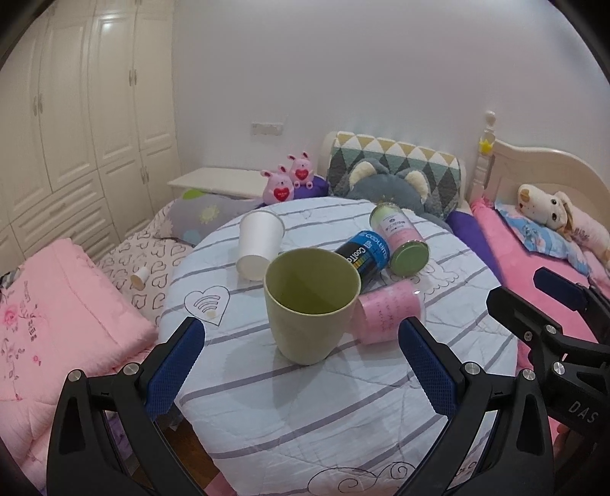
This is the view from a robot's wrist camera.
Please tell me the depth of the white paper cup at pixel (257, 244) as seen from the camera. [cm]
30 centimeters.
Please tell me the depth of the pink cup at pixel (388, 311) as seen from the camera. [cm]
22 centimeters.
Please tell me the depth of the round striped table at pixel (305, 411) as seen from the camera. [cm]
18 centimeters.
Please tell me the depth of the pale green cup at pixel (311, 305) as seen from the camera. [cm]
24 centimeters.
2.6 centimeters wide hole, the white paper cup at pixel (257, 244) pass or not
No.
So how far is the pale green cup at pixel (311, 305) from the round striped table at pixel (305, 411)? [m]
0.11 meters.
